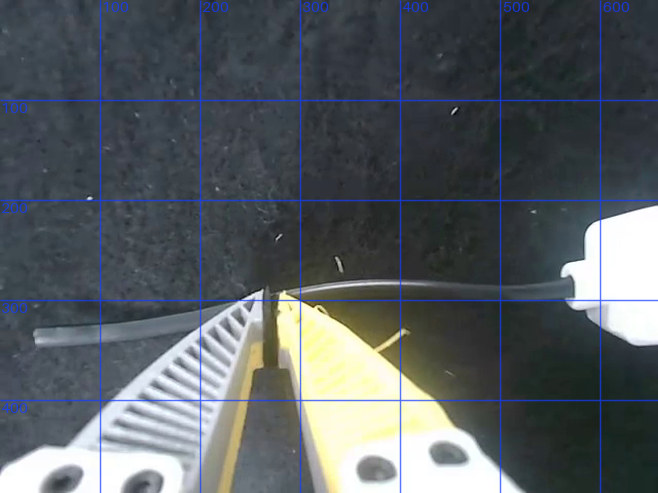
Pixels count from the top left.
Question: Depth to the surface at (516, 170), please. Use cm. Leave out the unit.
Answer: 11.3

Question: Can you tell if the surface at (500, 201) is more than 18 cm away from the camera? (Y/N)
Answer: N

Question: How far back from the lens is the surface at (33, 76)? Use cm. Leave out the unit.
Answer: 10.8

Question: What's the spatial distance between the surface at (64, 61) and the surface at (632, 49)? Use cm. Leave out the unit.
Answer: 13.1

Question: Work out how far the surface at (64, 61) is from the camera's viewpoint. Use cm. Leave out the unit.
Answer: 10.8

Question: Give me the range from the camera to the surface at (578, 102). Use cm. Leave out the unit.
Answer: 11.0

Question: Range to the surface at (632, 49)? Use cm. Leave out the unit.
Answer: 10.7

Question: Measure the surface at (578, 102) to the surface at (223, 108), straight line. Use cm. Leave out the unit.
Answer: 8.3

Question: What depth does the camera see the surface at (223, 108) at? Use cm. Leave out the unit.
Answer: 11.0

